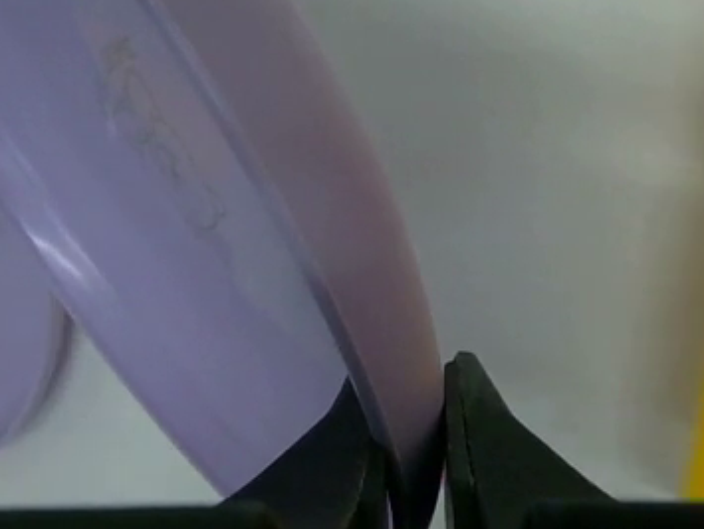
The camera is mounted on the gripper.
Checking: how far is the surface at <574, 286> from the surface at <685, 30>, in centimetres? approx 9.6 cm
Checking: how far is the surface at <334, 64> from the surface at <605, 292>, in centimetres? approx 13.9 cm
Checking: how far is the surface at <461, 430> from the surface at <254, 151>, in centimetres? approx 4.6 cm
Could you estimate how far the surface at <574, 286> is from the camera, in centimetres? Around 27.9 cm.
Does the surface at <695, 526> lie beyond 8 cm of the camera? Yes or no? no
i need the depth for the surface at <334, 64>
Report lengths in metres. Around 0.313 m.
